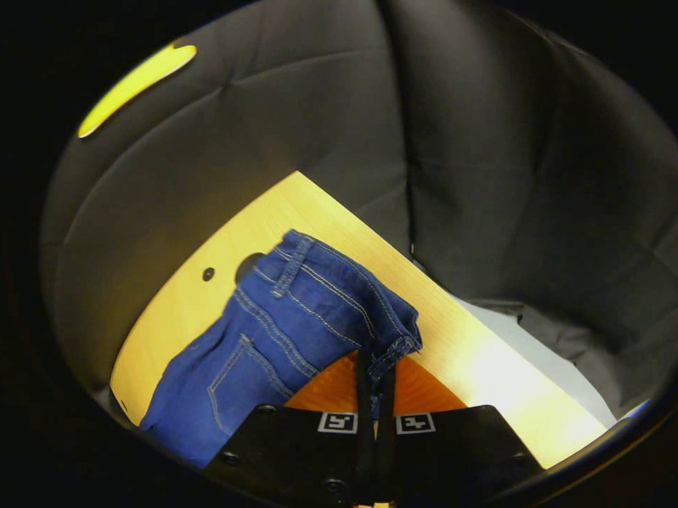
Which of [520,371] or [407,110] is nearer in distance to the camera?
[520,371]

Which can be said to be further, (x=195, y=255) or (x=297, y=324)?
(x=195, y=255)

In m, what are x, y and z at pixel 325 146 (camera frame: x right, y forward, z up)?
(-0.026, 0.311, 0.187)

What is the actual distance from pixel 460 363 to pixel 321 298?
131 mm

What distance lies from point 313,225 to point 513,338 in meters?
0.812

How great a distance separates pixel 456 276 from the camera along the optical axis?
0.573 metres

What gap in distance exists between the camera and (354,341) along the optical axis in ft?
0.519

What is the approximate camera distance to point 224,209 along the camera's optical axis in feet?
0.986

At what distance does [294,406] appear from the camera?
0.241 ft

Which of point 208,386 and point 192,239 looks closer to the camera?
point 208,386

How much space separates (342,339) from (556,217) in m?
0.406

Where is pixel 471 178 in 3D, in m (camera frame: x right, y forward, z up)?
(0.230, 0.331, 0.156)

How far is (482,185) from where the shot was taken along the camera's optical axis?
32.6cm

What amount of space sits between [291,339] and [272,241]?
14.3cm

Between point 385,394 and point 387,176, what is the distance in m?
0.433

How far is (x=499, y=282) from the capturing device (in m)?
0.474

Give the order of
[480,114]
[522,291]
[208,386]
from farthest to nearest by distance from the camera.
[522,291] → [480,114] → [208,386]

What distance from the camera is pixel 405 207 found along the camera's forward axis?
0.518 m

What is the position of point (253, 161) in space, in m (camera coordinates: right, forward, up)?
(-0.120, 0.267, 0.141)

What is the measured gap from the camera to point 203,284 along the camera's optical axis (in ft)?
0.901

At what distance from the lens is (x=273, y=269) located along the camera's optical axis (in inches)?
8.49

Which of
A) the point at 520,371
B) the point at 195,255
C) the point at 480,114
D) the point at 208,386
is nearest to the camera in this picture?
the point at 520,371

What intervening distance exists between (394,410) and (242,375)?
16.1 cm
